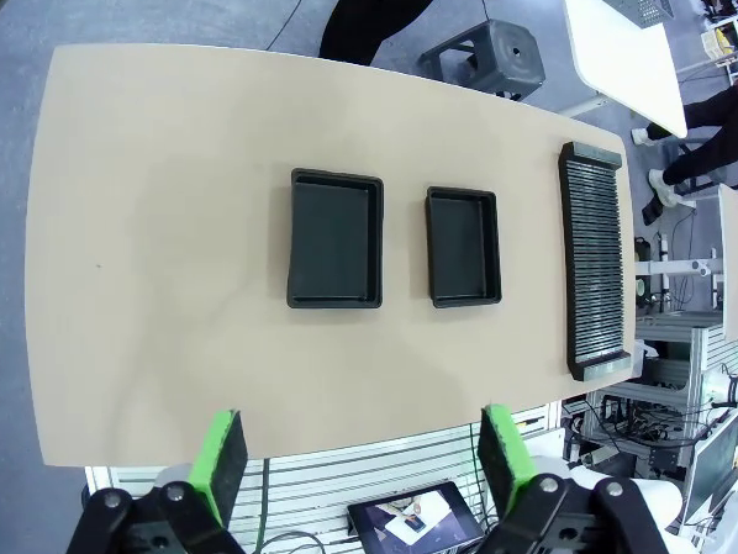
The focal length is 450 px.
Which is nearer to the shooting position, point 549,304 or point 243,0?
point 549,304

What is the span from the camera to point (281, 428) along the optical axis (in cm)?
60.3

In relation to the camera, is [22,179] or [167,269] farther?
[22,179]

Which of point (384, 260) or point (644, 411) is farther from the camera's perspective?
point (644, 411)

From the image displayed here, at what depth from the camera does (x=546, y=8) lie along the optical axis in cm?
213.3

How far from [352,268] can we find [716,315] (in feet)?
6.577

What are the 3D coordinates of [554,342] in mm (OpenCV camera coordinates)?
(369, 129, 825)

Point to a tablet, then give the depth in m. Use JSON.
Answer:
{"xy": [417, 520], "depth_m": 0.780}

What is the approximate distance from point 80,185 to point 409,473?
0.779 metres

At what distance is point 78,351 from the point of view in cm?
49.0

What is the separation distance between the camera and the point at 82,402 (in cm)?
48.9

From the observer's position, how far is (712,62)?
3.213m

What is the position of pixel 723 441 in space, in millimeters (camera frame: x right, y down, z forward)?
(1591, 727, 1427)

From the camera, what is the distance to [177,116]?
1.795ft

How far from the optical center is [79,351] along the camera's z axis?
0.491 m

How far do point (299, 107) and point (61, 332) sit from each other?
1.515 feet

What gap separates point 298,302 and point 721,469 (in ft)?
6.964

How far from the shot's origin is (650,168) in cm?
249.0
